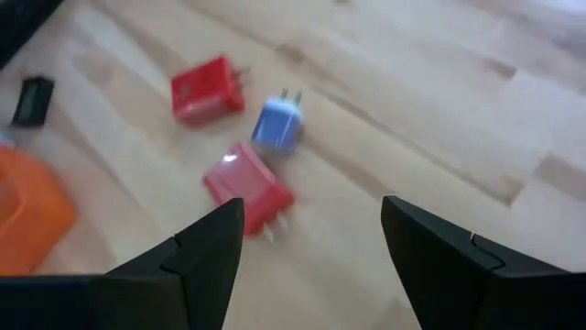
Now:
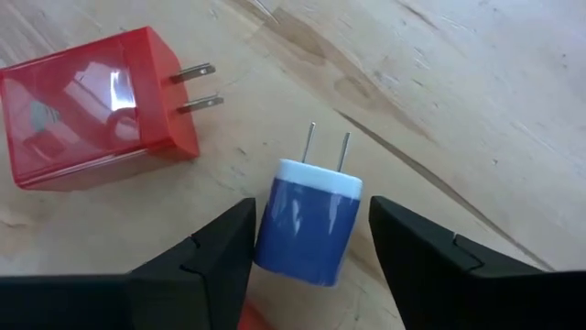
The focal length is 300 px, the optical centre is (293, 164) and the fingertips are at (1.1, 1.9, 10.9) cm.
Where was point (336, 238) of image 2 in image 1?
[288, 134]
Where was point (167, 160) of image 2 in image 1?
[230, 110]
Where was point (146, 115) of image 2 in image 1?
[221, 89]
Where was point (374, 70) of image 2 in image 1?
[326, 64]
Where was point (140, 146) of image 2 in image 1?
[219, 100]
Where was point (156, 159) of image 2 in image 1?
[225, 110]
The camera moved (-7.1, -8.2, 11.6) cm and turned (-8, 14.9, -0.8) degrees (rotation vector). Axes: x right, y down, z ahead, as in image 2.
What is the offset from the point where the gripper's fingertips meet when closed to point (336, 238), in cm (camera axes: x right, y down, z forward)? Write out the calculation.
In image 1: (288, 134)
Lens distortion: small
With the camera's turn undone = (288, 134) rotated by (8, -14.9, 0.8) degrees = (207, 88)
Disparity in y = 88 − 238 = -150 px
Pixels from centre = 88 − 164 = -76 px
Depth = (focal length × move down − pixels from centre × move ahead) ÷ disparity = (300 × (-8.2) − (-76) × 11.6) ÷ (-150) = (-2460 − (-881.6)) ÷ (-150) = -1578.4 ÷ (-150) = 10.5 cm
Right of the camera = (x − centre x) × depth ÷ focal length = (336 − 293) × 10.5 ÷ 300 = 1.5 cm
Down from the camera = (y − centre y) × depth ÷ focal length = (238 − 164) × 10.5 ÷ 300 = 2.6 cm
Offset = (right, down, depth) − fingertips = (1.5, 2.6, 10.5) − (1.1, 1.9, 10.9) = (0.4, 0.7, -0.4) cm
Would the fingertips close on that exact spot? yes
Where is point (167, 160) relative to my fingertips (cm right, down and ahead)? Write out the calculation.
In image 1: (230, 110)
Lens distortion: small
With the camera's turn undone = (230, 110) rotated by (8, -14.9, 0.8) degrees = (138, 56)
Disparity in y = 56 − 160 = -104 px
Pixels from centre = 56 − 164 = -108 px
Depth = (focal length × move down − pixels from centre × move ahead) ÷ disparity = (300 × (-8.2) − (-108) × 11.6) ÷ (-104) = (-2460 − (-1252.8)) ÷ (-104) = -1207.2 ÷ (-104) = 11.6 cm
Right of the camera = (x − centre x) × depth ÷ focal length = (167 − 293) × 11.6 ÷ 300 = -4.9 cm
Down from the camera = (y − centre y) × depth ÷ focal length = (160 − 164) × 11.6 ÷ 300 = -0.2 cm
Offset = (right, down, depth) − fingertips = (-4.9, -0.2, 11.6) − (1.1, 1.9, 10.9) = (-6.0, -2.1, 0.7) cm
Would the fingertips close on that exact spot? no
